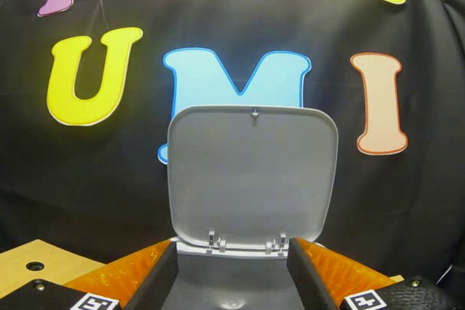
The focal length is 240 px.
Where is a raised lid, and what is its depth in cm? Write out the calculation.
Location: (253, 174)
Edge pixels: (167, 176), (333, 183)
Apparent size = sqrt((333 - 167)**2 + (183 - 176)**2) = 166 px
Physical size ~ 19.7 cm
Depth = focal length * physical size / apparent size = 240 * 19.7 / 166 = 28.5 cm
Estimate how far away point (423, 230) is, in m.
0.51
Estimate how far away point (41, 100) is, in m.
0.51
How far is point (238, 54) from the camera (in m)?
0.54
